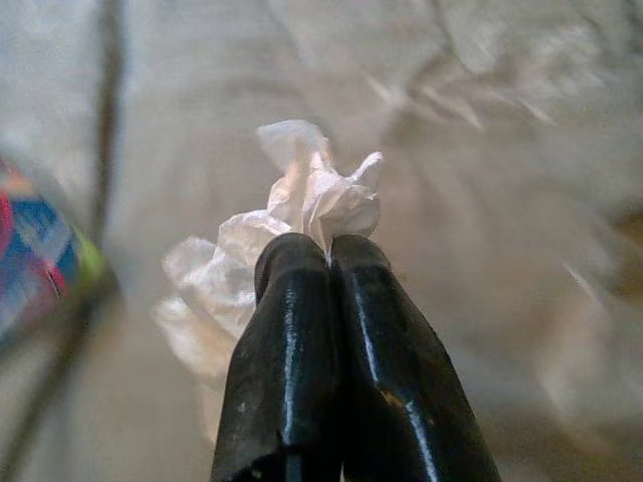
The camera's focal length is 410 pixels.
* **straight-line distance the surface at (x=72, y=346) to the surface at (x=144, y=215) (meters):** 0.070
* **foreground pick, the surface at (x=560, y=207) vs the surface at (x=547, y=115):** surface at (x=560, y=207)
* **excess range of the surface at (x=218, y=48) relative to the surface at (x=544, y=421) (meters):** 0.141
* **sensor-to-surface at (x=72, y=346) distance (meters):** 0.165
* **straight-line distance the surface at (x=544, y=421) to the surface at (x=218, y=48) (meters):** 0.303
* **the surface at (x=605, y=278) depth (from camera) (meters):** 0.185
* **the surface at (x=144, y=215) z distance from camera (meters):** 0.204
